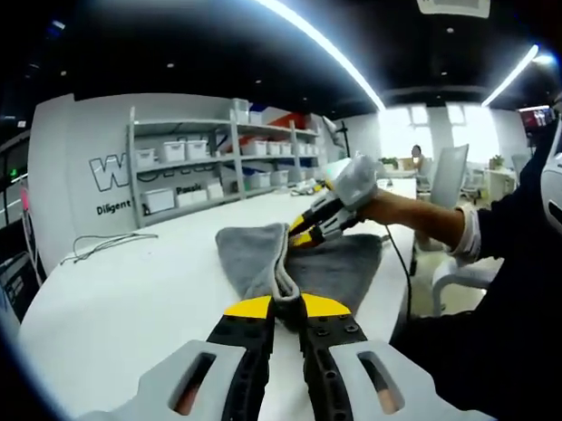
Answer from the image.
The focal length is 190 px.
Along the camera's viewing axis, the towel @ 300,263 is 314 millimetres out.
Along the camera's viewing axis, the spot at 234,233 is 445 millimetres out.
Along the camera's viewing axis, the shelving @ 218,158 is 2627 millimetres out.
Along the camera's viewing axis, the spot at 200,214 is 1096 millimetres out.
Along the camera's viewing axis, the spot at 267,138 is 4360 millimetres out.
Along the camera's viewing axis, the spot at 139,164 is 1897 millimetres out.
